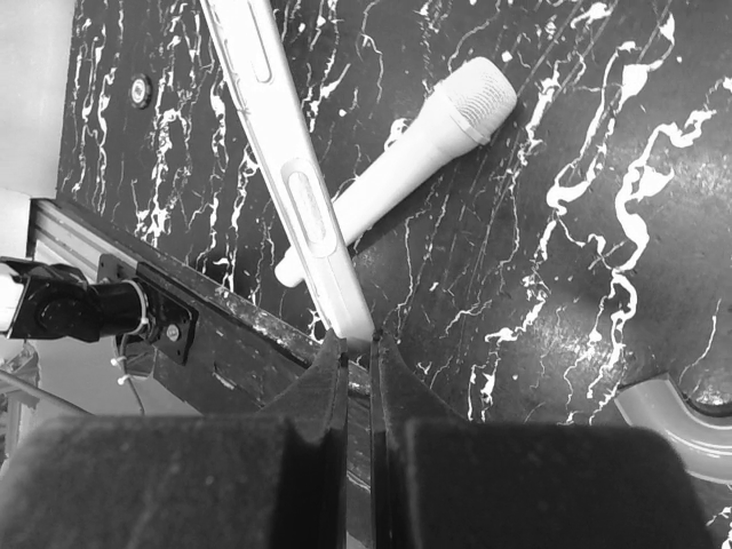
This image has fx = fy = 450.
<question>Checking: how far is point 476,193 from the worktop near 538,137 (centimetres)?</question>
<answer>Approx. 5.4 cm.</answer>
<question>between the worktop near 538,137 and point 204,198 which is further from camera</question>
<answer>Point 204,198.</answer>
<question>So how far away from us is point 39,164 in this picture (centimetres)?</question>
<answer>Approx. 66.4 cm.</answer>
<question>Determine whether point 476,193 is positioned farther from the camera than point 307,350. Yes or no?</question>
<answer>No.</answer>
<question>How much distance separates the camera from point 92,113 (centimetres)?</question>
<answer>Approx. 58.1 cm.</answer>
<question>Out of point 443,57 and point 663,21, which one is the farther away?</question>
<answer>Point 443,57.</answer>
